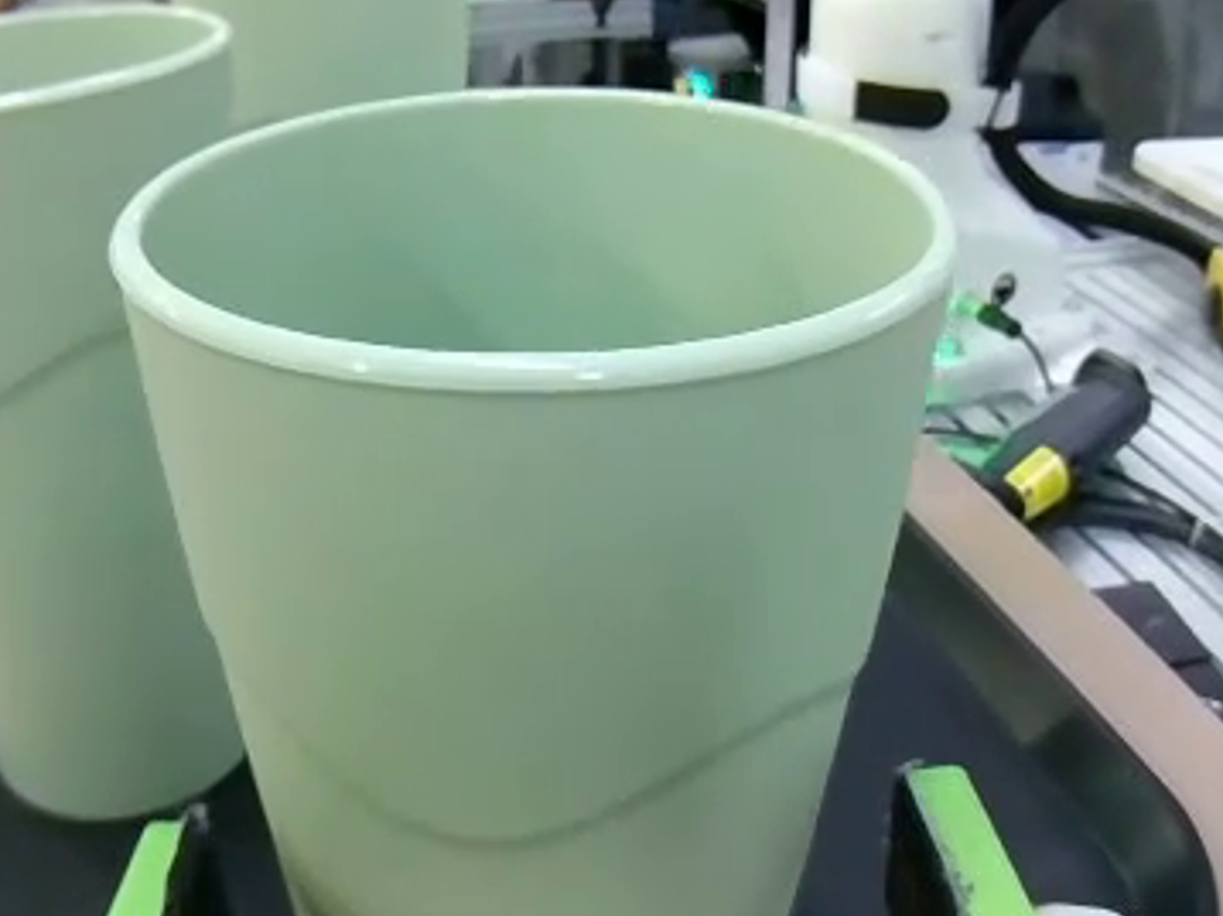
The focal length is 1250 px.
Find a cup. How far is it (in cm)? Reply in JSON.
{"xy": [538, 381], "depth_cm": 9.1}
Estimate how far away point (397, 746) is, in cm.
11.2
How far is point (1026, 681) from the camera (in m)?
0.27
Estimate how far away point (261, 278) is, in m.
0.15
